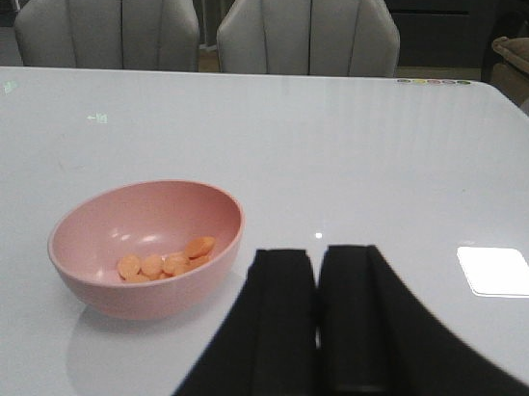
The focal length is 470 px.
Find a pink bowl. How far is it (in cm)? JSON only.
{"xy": [145, 218], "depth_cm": 40.0}
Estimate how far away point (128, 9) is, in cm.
133.5
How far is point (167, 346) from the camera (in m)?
0.323
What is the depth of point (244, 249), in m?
0.419
